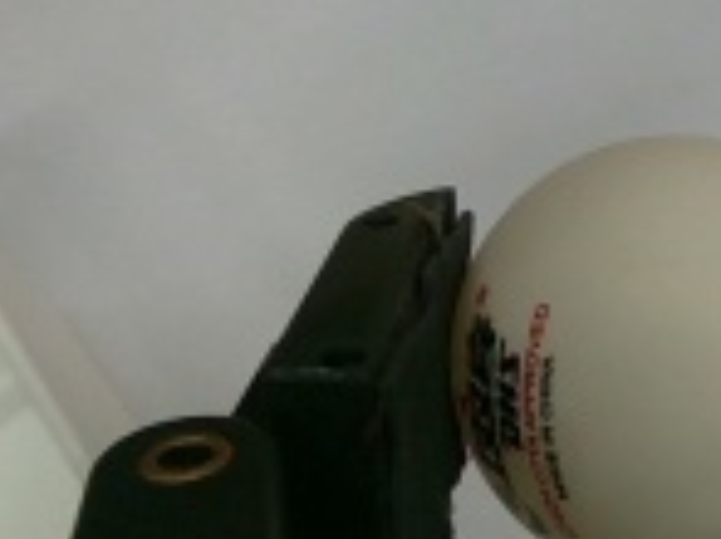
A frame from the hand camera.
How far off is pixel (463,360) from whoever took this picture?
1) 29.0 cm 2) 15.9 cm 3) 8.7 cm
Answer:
3) 8.7 cm
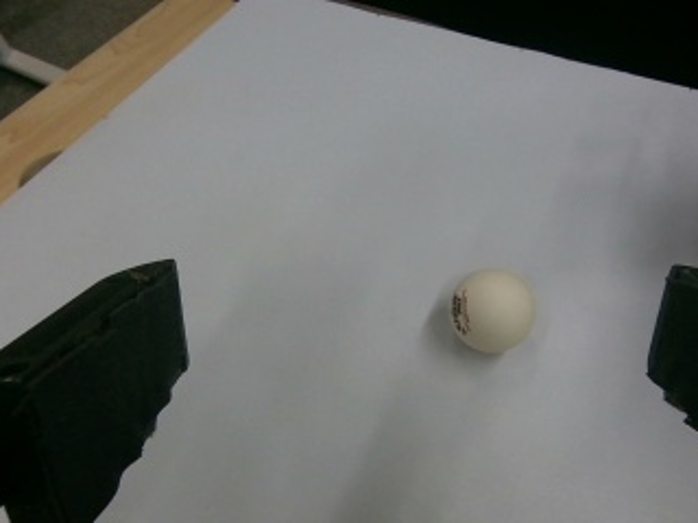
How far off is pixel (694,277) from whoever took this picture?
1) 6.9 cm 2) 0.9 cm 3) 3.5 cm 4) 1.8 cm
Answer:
1) 6.9 cm
